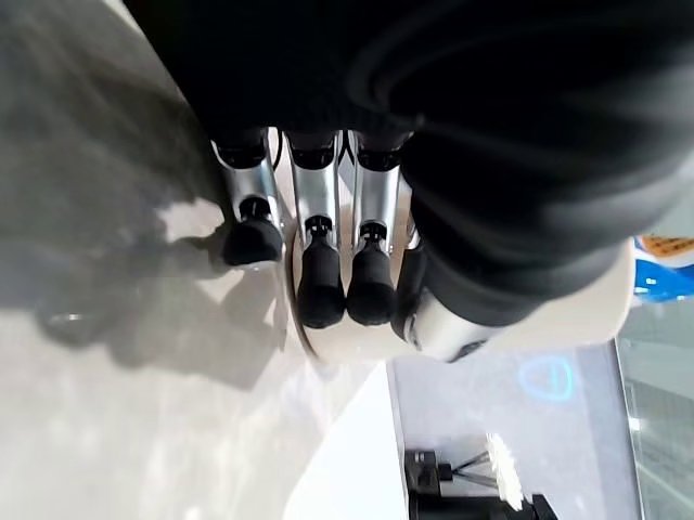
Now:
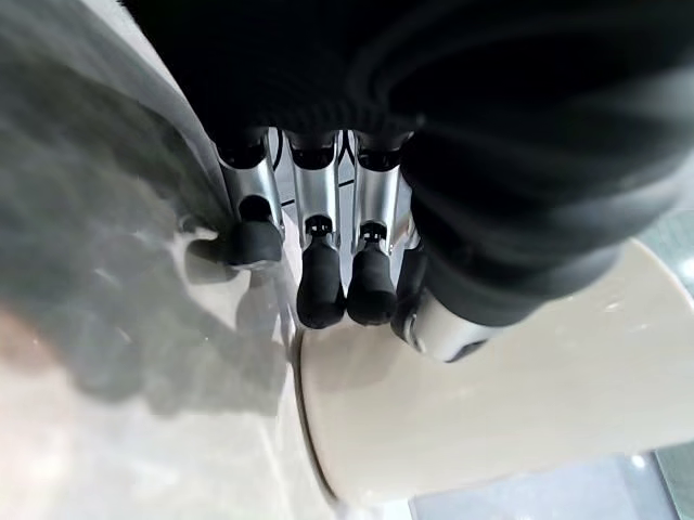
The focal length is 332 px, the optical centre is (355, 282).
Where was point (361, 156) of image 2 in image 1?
on the gripper
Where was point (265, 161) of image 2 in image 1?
on the gripper
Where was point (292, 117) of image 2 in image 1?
on the gripper
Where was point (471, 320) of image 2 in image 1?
on the gripper
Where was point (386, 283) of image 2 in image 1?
on the gripper
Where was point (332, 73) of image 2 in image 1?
on the gripper
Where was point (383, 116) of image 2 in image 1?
on the gripper
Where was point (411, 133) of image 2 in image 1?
on the gripper
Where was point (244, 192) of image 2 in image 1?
on the gripper
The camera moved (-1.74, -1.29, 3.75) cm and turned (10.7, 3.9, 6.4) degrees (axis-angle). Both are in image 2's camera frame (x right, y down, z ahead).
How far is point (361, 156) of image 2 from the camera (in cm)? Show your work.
Same point in image 1: it moves with the camera, so can't triangulate
Depth ≈ 11.8 cm
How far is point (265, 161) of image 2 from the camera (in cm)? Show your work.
Same point in image 1: it moves with the camera, so can't triangulate
Depth ≈ 11.3 cm
